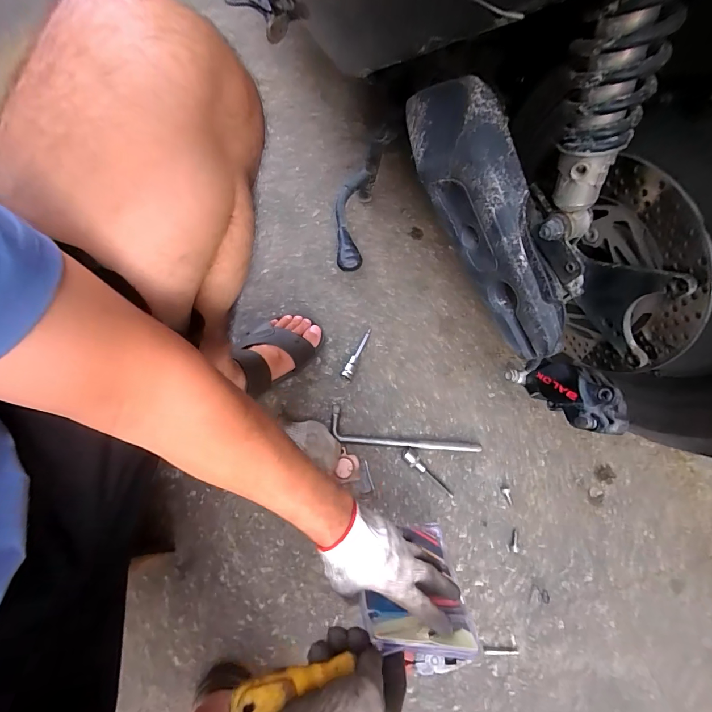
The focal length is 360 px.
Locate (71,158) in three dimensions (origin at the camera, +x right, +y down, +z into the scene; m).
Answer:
(-0.164, -0.114, 0.205)

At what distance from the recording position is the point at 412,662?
48.2 cm

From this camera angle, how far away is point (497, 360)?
627 mm

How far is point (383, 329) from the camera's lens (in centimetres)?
63.3

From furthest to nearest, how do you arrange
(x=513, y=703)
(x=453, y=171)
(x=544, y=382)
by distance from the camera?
1. (x=513, y=703)
2. (x=544, y=382)
3. (x=453, y=171)

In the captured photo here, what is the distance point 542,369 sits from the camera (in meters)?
0.384

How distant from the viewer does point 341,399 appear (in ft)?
1.946

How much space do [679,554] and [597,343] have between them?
42.1 cm

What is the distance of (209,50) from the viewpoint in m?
0.201

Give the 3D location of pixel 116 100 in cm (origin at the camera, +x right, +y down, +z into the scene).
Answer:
(-13.2, -14.0, 19.6)

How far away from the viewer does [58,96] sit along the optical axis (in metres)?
0.194

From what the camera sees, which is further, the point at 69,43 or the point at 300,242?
the point at 300,242

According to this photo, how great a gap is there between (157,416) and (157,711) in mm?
498

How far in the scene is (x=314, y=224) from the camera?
0.705 meters

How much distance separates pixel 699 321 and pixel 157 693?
0.741 meters

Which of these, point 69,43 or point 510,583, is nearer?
point 69,43

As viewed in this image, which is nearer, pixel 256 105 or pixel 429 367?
pixel 256 105

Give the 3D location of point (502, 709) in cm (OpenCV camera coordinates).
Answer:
(19.8, 47.7, 47.9)

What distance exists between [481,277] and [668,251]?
0.474 ft

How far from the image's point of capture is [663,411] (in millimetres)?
376

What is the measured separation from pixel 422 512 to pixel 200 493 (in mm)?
345

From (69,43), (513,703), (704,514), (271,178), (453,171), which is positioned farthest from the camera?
(271,178)

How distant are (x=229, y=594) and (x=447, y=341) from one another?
516 mm
